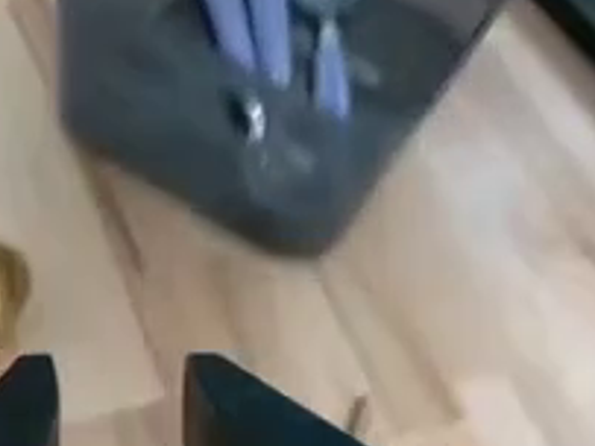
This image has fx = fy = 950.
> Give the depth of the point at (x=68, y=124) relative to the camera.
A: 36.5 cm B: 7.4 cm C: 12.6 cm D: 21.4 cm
A
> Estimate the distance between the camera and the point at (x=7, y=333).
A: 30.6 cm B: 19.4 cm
A
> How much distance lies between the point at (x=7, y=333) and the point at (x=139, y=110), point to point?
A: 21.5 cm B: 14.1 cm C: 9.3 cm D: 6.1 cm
C
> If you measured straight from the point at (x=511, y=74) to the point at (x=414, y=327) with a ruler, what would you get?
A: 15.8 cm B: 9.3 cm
A
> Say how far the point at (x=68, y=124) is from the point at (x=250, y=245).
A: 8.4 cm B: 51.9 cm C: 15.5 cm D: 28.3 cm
A
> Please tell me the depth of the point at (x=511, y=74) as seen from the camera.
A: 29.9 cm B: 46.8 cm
B
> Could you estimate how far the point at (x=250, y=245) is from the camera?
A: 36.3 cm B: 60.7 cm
A
